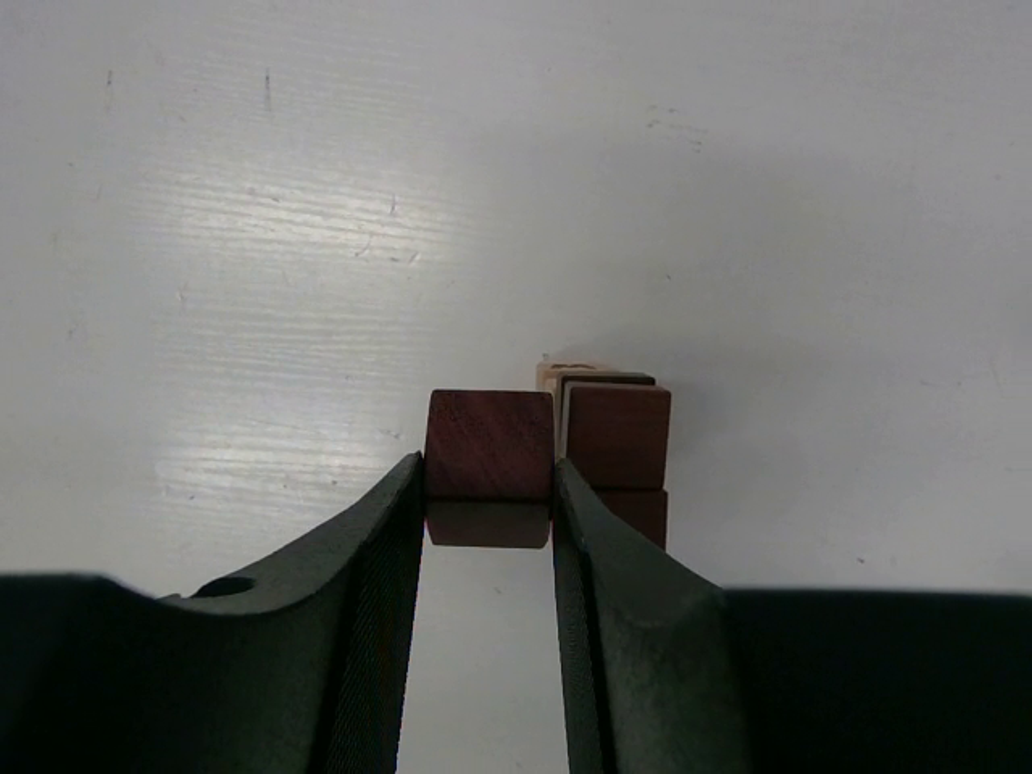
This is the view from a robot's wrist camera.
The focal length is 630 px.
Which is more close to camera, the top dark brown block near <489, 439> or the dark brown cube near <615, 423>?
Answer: the top dark brown block
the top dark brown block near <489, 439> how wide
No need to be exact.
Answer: roughly 3 cm
